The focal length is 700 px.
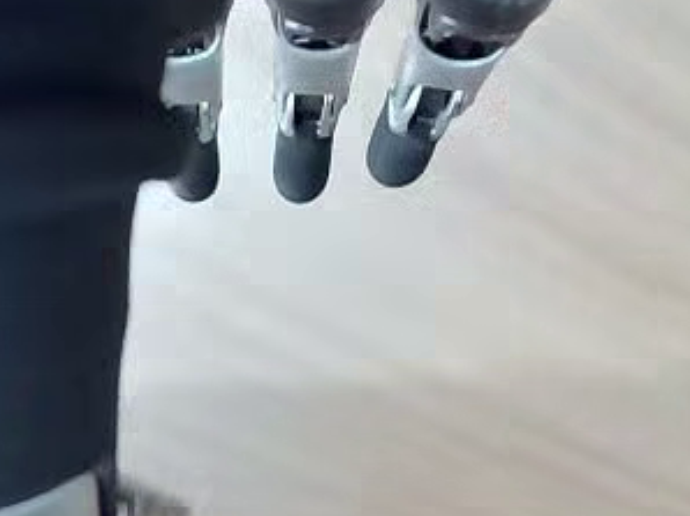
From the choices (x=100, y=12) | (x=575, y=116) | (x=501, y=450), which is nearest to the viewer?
(x=100, y=12)

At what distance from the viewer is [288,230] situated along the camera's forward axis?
0.324m

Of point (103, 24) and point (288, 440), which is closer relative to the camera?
point (103, 24)

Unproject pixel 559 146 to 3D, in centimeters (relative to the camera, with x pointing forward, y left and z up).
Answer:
(32.0, -8.5, 4.4)

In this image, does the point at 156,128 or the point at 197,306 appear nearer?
the point at 156,128

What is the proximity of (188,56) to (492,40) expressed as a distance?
0.055 m

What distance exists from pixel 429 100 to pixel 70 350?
12.1 centimetres

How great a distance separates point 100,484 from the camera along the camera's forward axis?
0.218ft

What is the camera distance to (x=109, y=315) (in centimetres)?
6.5

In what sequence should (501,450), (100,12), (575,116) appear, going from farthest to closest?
(501,450) → (575,116) → (100,12)

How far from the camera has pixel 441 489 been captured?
38.3 cm

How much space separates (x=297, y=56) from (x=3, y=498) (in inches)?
4.39

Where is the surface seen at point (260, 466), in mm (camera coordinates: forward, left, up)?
(370, 45, -114)

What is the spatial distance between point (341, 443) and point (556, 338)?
4.55 inches

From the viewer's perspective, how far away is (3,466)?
2.22 inches

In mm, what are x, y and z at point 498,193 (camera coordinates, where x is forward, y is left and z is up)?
(326, -64, 26)

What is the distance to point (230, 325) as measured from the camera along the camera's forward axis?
339 mm

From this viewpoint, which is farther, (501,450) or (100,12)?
(501,450)

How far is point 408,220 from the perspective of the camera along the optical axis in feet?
1.075

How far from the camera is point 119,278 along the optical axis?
66 millimetres

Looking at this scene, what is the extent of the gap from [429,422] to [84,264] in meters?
0.325

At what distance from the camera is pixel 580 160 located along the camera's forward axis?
1.060 feet

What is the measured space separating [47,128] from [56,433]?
2.8cm
